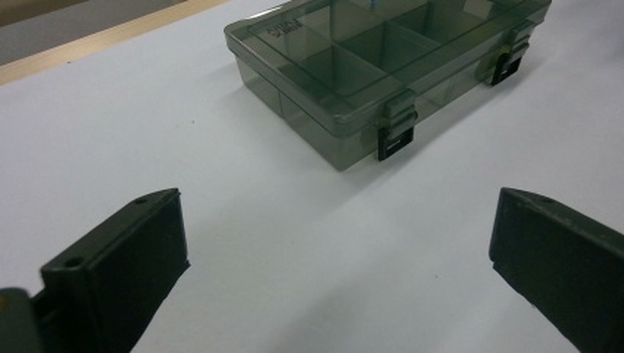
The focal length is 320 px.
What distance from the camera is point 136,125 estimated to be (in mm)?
240

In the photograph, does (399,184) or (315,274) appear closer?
(315,274)

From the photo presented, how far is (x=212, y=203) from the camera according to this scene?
0.191 metres

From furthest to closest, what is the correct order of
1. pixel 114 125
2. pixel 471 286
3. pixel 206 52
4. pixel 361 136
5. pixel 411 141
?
pixel 206 52 → pixel 114 125 → pixel 411 141 → pixel 361 136 → pixel 471 286

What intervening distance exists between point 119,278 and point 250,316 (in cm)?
9.7

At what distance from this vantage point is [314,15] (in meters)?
0.266

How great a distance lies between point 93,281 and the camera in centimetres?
5.6

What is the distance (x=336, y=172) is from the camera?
20.0cm

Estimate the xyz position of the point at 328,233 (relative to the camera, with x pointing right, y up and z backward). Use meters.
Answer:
(0.010, -0.031, -0.174)

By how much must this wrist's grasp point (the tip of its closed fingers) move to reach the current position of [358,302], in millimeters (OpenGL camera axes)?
(12, -53, -37)

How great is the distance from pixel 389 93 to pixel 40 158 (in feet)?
0.793

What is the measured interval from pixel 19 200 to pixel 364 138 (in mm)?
219

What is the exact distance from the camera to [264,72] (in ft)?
0.678

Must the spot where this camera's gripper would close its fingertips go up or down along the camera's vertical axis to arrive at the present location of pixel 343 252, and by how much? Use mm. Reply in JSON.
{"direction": "down", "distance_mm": 33}

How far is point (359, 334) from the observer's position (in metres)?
0.141

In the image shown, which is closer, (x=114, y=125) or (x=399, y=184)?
(x=399, y=184)

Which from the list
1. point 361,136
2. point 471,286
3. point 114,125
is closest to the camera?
point 471,286

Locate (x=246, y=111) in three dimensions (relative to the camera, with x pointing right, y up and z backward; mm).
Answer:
(-49, 50, -243)

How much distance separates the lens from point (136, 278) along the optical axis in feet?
0.222

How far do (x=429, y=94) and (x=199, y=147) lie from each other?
0.513 feet

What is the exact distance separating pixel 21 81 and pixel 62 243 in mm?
206

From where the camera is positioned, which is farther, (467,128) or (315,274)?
(467,128)

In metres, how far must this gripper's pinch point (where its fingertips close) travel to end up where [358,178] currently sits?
0.085

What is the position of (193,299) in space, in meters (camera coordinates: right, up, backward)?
(-0.057, -0.060, -0.155)

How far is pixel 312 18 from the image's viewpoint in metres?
0.266

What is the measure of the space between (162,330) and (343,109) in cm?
13.9

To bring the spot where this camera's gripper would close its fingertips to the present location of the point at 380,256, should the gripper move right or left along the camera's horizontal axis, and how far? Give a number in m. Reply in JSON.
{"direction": "right", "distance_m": 0.025}
